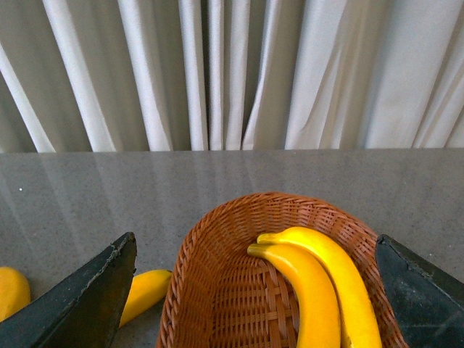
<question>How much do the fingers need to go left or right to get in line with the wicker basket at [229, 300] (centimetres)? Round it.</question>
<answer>1 centimetre left</answer>
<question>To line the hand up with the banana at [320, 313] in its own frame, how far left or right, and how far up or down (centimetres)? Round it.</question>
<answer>7 centimetres right, then 18 centimetres down</answer>
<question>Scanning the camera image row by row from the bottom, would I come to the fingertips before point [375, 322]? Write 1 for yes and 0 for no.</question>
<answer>0</answer>
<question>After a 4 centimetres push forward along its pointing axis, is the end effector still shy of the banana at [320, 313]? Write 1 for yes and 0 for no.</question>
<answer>1</answer>
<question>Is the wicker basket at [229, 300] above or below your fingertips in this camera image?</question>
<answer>below</answer>
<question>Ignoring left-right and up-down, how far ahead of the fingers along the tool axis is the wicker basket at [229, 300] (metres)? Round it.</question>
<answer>0.14 metres</answer>
